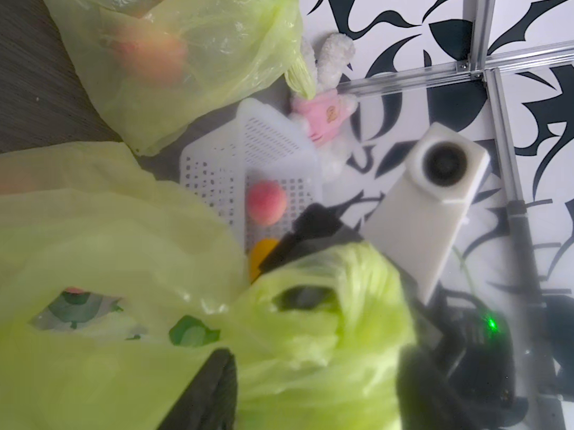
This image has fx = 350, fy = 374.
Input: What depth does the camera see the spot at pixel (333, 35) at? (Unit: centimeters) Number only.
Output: 71.1
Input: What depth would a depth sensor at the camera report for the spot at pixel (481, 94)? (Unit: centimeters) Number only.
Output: 76.6
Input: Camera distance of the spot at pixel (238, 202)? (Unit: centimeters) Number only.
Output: 33.9
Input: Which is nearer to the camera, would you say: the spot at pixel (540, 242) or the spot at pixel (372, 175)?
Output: spot at pixel (540, 242)
